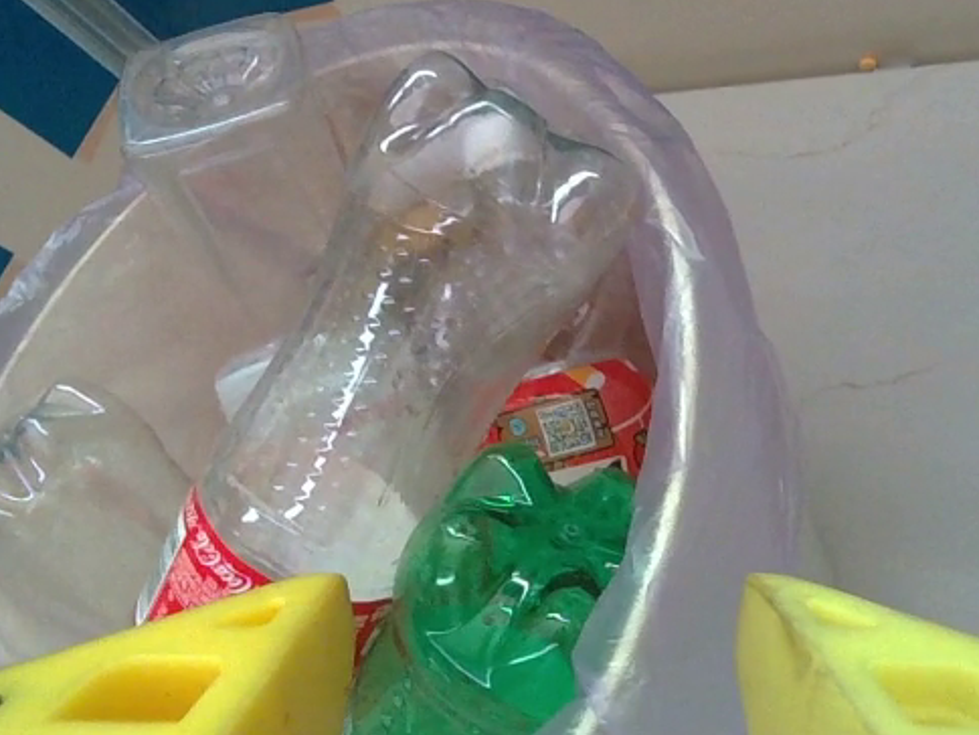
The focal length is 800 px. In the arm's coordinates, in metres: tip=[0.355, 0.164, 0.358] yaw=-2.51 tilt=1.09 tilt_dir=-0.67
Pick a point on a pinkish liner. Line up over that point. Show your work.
Pinkish liner: pixel (700, 351)
Spot straight below the gripper: (686, 679)
Gap right in the image ≈ 0.010 m
Gap up in the image ≈ 0.058 m
Image right, in the arm's axes = (cos(yaw), sin(yaw)) = (cos(-2.51), sin(-2.51)) = (-0.807, -0.590)
Image up, in the arm's axes = (-sin(yaw), cos(yaw)) = (0.590, -0.807)
Move = gap right × image right + gap up × image up = 0.010 × (-0.807, -0.590) + 0.058 × (0.590, -0.807) = (0.026, -0.053) m
Target = tip + move = (0.355, 0.164) + (0.026, -0.053) = (0.381, 0.111) m
Distance to move = √(0.026² + (-0.053)²) = 0.059 m
Lined up before the move (within 0.02 m)? 0.059 ≥ 0.02, so no
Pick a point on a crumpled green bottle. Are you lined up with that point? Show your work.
Crumpled green bottle: pixel (498, 594)
Spot straight below the gripper: (686, 679)
Gap right in the image ≈ -0.038 m
Gap up in the image ≈ 0.018 m
Image right, in the arm's axes = (cos(yaw), sin(yaw)) = (cos(-2.51), sin(-2.51)) = (-0.807, -0.590)
Image up, in the arm's axes = (-sin(yaw), cos(yaw)) = (0.590, -0.807)
Move = gap right × image right + gap up × image up = -0.038 × (-0.807, -0.590) + 0.018 × (0.590, -0.807) = (0.041, 0.008) m
Target = tip + move = (0.355, 0.164) + (0.041, 0.008) = (0.396, 0.172) m
Distance to move = √(0.041² + 0.008²) = 0.042 m
Lined up (within 0.02 m)? 0.042 ≥ 0.02, so no
